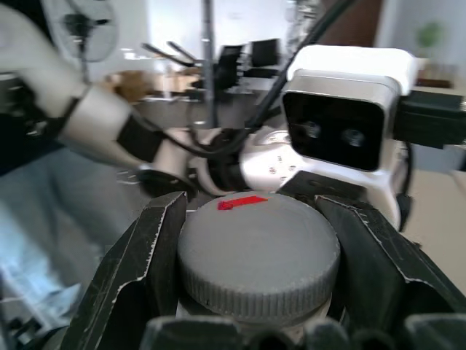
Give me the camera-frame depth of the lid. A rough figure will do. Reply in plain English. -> From the lens, the lid is about 8 centimeters away.
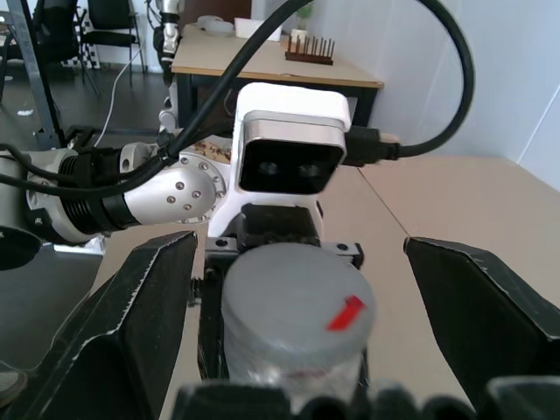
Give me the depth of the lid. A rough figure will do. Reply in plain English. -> From the lens, the lid is about 9 centimeters away.
